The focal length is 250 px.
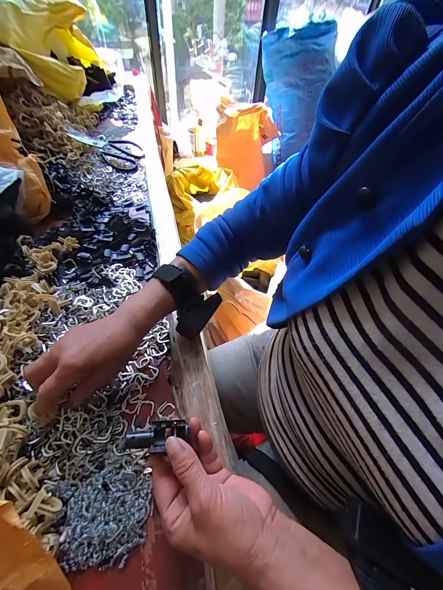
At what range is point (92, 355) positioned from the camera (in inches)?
9.93

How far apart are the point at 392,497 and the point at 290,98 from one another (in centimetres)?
196.4

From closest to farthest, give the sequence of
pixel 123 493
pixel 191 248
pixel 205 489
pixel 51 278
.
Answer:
pixel 205 489, pixel 123 493, pixel 191 248, pixel 51 278

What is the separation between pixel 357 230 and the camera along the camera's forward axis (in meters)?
0.183

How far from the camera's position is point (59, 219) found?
20.85 inches

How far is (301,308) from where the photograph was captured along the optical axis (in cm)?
20.9

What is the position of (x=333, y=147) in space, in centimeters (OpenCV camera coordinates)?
(8.2, -10.9, 18.7)

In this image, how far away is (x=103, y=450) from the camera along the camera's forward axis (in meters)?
0.267

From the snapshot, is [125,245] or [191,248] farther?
[125,245]

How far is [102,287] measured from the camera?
0.404m

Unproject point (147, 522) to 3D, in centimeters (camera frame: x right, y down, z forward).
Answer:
(-7.0, 21.4, 23.9)

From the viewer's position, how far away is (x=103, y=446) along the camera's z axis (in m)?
0.268

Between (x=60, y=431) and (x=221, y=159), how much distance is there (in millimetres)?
1516

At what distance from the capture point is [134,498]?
24.5 cm

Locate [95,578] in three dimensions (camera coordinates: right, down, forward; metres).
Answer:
(-0.107, 0.240, 0.215)

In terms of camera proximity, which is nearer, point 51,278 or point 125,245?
point 51,278

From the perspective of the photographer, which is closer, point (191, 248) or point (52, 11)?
point (191, 248)

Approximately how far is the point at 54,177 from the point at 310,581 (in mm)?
733

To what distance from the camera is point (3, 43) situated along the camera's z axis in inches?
24.72

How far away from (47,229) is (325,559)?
62.4 centimetres

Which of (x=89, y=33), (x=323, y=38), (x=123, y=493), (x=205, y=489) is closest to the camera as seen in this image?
(x=205, y=489)

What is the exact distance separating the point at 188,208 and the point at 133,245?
2.751 feet

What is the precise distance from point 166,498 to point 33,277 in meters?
0.371
